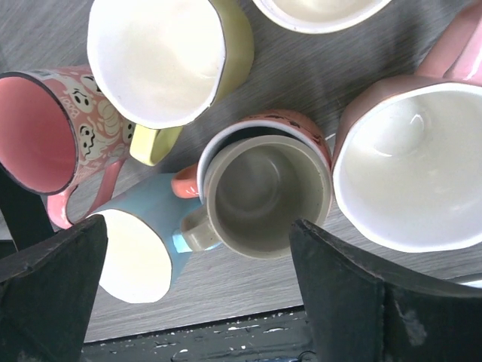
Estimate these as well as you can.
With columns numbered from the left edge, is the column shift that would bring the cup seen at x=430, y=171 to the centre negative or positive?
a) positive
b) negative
b
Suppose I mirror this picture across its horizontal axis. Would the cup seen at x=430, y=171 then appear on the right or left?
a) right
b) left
a
